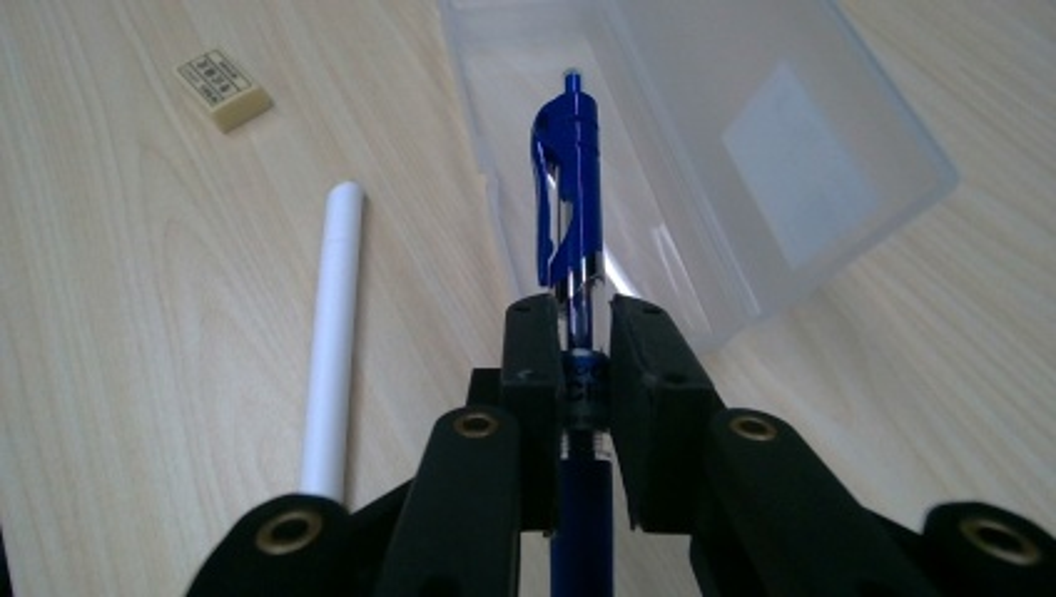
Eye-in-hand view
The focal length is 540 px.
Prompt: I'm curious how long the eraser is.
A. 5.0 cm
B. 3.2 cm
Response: B

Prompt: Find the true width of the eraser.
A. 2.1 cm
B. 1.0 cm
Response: A

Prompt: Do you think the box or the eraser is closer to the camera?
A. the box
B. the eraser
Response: A

